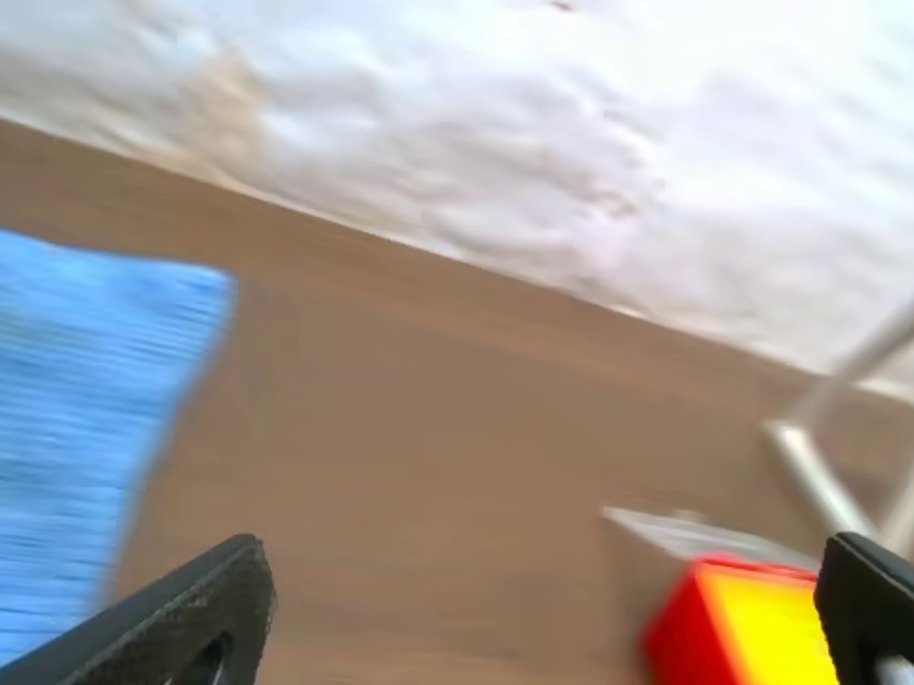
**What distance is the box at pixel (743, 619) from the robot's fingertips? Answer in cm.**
Approximately 21.8 cm.

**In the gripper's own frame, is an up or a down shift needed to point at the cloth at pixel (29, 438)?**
Down.

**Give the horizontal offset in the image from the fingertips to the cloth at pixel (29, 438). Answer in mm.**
228 mm left.

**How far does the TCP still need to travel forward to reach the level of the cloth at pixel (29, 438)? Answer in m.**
Approximately 0.136 m.

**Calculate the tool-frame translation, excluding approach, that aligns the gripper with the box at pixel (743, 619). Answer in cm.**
8.7 cm right, 15.6 cm down.

